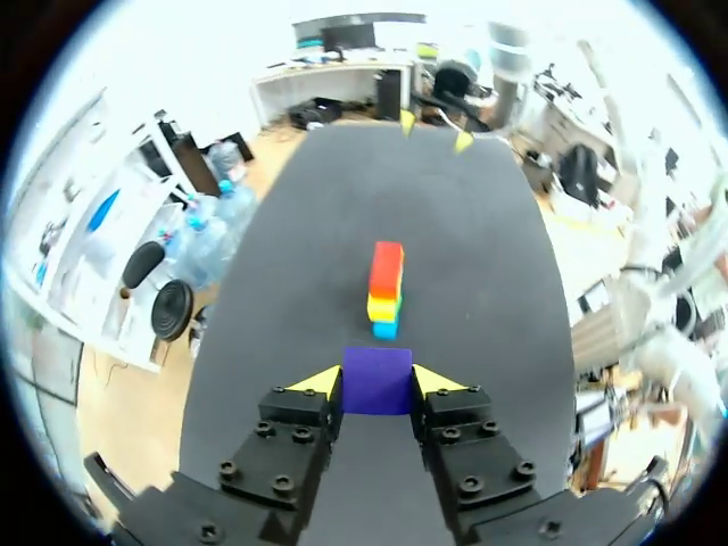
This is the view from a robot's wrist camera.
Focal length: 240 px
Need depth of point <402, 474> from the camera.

Seen from the camera, point <402, 474> lies at a depth of 10 inches.

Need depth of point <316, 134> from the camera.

Seen from the camera, point <316, 134> lies at a depth of 26 inches.

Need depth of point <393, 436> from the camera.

Seen from the camera, point <393, 436> lies at a depth of 11 inches.

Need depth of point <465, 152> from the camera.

Seen from the camera, point <465, 152> lies at a depth of 23 inches.

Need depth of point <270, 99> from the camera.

Seen from the camera, point <270, 99> lies at a depth of 86 inches.

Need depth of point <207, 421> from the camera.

Seen from the camera, point <207, 421> lies at a depth of 11 inches.

